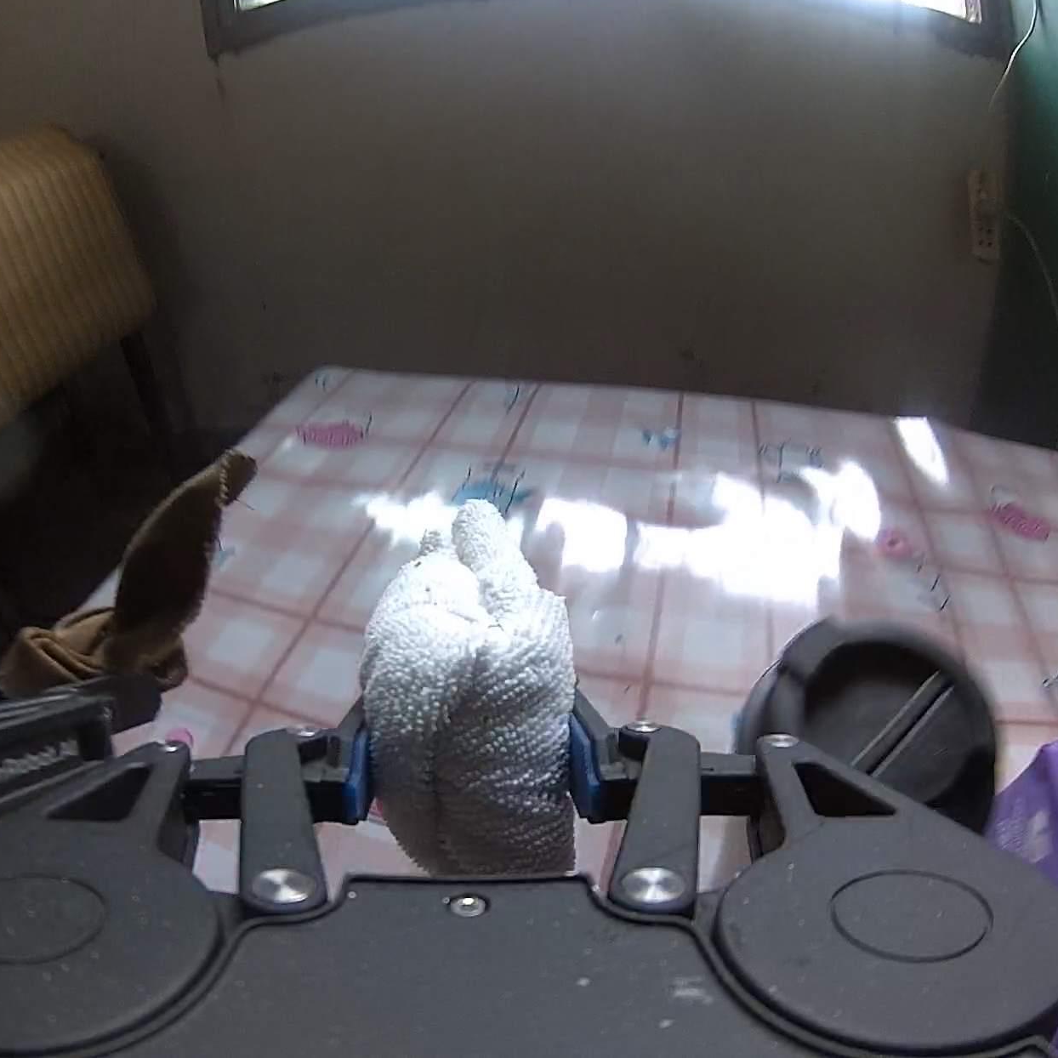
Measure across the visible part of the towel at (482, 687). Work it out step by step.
Actual span: about 3.9 cm
Endpoints: (362, 692), (574, 684)
Span in pixels = sqrt((574 - 362)^2 + (692 - 684)^2) = 212 px
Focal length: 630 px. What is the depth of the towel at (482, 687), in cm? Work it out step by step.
Distance = focal length * actual span / span in pixels = 630 * 3.9 / 212 = 11.6 cm
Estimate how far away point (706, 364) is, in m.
1.01
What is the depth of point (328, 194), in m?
0.94
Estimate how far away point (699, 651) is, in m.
0.31
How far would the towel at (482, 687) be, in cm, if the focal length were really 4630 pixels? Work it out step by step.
Distance = focal length * actual span / span in pixels = 4630 * 3.9 / 212 = 85.2 cm
